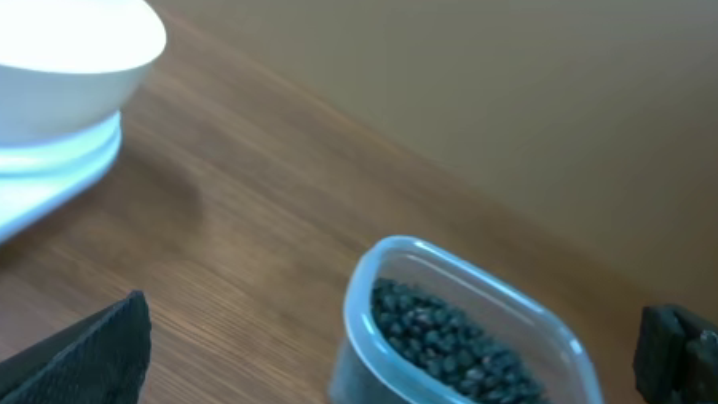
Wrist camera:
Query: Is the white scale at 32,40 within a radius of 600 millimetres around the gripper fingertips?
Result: Yes
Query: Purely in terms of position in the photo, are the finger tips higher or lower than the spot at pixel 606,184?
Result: Lower
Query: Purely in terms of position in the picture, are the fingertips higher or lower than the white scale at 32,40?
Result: Lower
